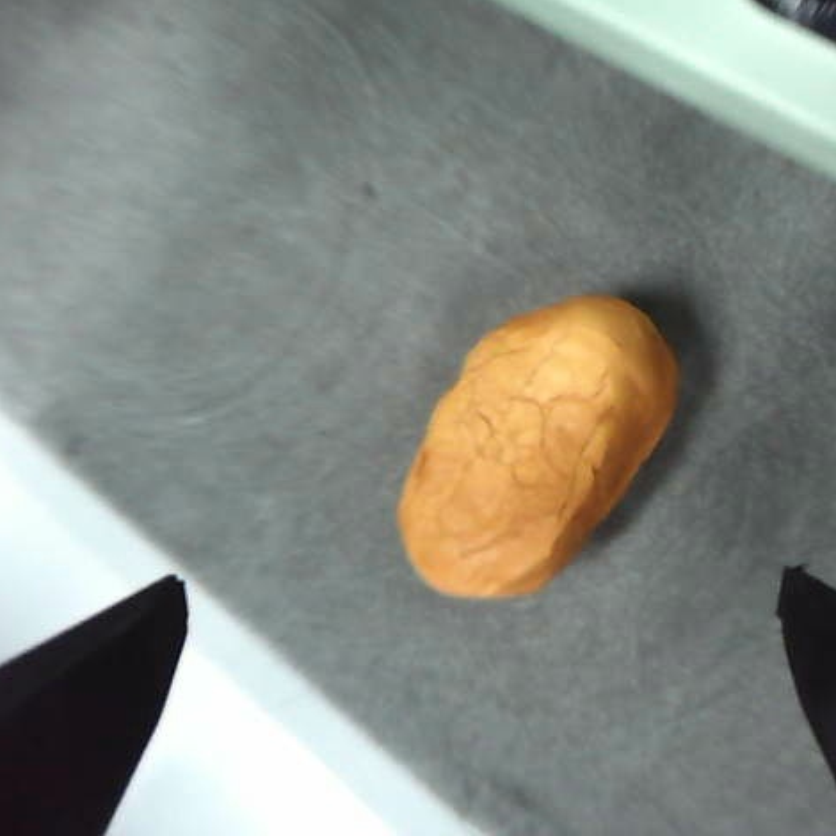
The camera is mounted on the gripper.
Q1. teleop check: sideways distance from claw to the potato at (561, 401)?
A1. 1.9 cm to the right

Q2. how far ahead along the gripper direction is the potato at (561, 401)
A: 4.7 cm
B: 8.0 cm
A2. B: 8.0 cm

